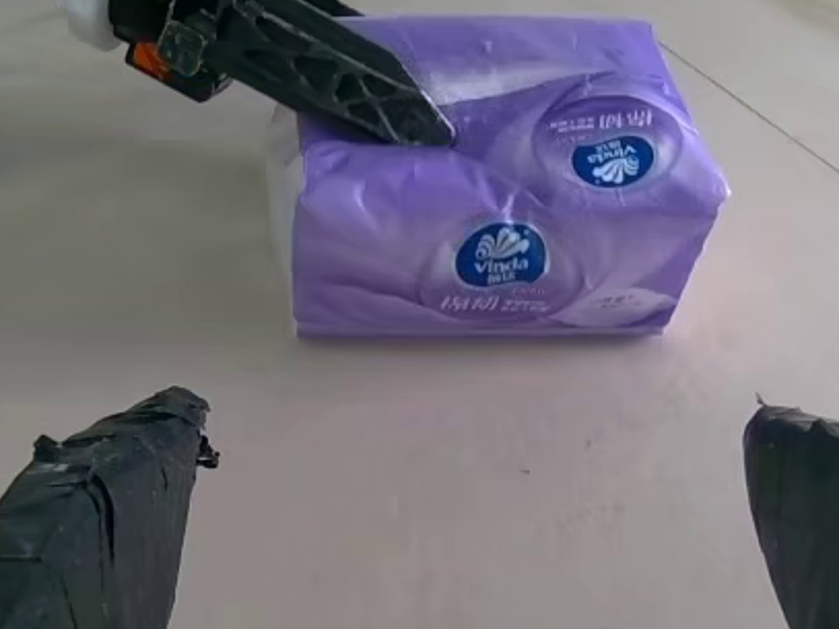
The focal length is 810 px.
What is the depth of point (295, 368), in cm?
25.4
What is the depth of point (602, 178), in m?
0.236
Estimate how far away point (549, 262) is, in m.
0.244
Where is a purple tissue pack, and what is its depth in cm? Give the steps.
Location: (565, 215)
Endpoints: (271, 177), (722, 177)
Size in pixels = 722 - 271 = 451 px
Physical size ≈ 13.6 cm
Depth = focal length * physical size / size in pixels = 810 * 13.6 / 451 = 24.4 cm
